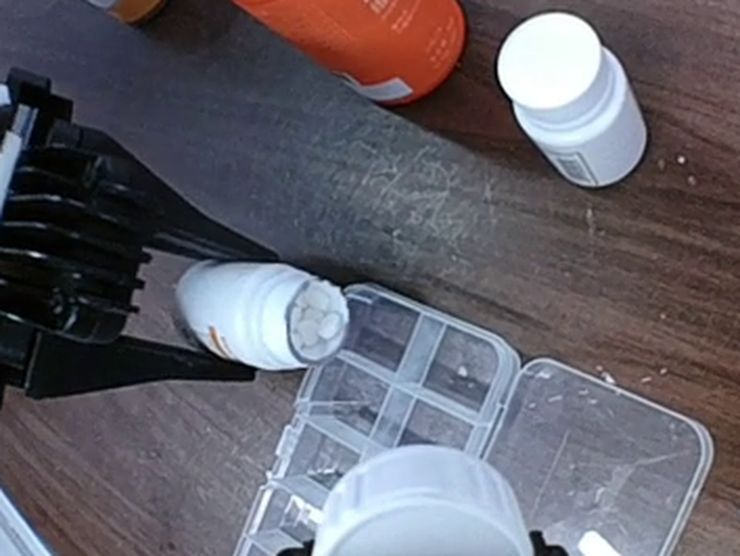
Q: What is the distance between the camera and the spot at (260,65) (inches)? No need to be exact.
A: I'd say 12 in.
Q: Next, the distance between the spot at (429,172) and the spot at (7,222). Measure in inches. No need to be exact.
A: Just about 6 in.
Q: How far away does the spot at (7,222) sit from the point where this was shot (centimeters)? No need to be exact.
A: 12 cm from the camera.
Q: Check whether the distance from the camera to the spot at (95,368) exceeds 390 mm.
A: no
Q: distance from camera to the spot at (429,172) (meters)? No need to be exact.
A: The spot at (429,172) sits about 0.25 m away.
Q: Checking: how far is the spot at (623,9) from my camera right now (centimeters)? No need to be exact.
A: About 23 cm.
